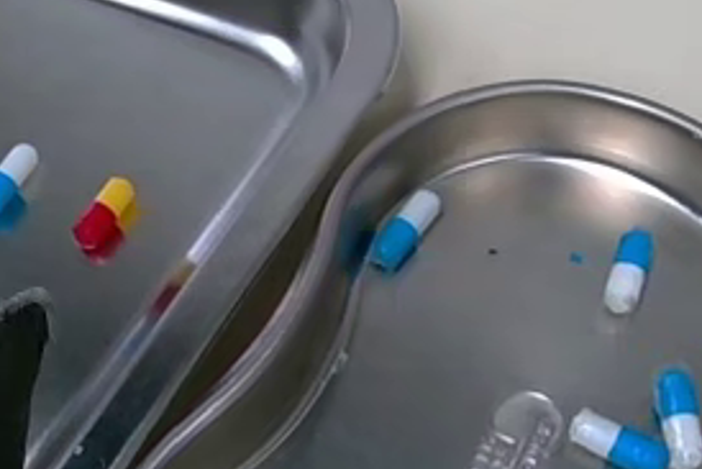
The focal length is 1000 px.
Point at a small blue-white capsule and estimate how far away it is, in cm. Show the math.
Pixel: (398, 239)
Opposite edges: (377, 267), (434, 195)
Size in the image = √((434 − 377)² + (267 − 195)²) = 92 px
Actual size ≈ 2.2 cm
Depth = focal length × actual size / size in the image = 1000 × 2.2 / 92 = 23.9 cm
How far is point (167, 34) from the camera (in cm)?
28.5
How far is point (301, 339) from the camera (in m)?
0.205
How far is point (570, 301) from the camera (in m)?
0.218
